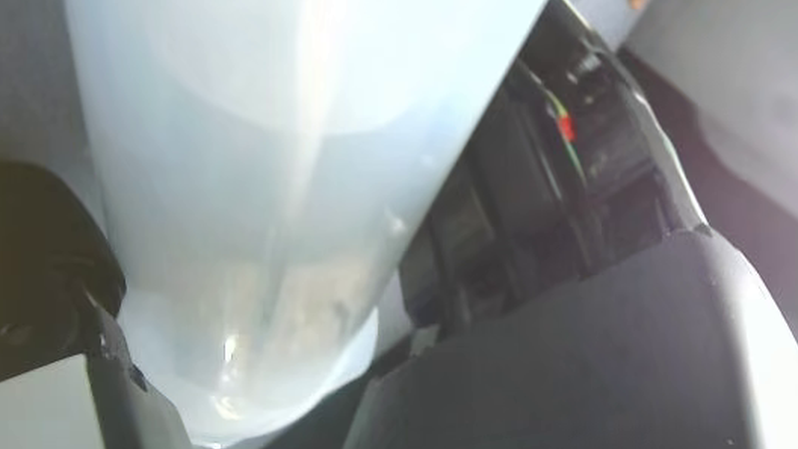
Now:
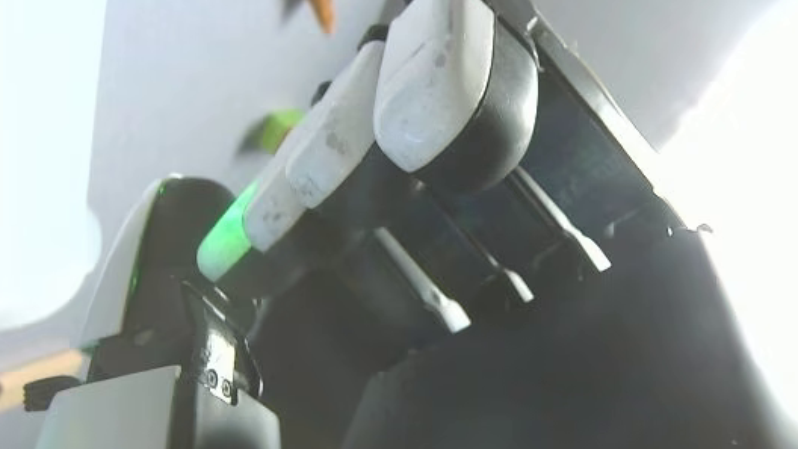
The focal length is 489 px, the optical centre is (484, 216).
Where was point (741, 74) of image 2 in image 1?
out of view
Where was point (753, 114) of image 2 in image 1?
out of view
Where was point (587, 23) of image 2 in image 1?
out of view
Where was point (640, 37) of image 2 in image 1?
out of view
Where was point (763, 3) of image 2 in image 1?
out of view
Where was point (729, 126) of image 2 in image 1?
out of view
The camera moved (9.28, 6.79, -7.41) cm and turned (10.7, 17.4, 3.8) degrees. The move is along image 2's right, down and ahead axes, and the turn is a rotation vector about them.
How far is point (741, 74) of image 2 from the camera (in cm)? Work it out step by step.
In image 1: out of view, so can't triangulate
Depth: about 49.4 cm
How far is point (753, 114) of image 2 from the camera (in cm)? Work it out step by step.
In image 1: out of view, so can't triangulate
Depth: about 51.6 cm
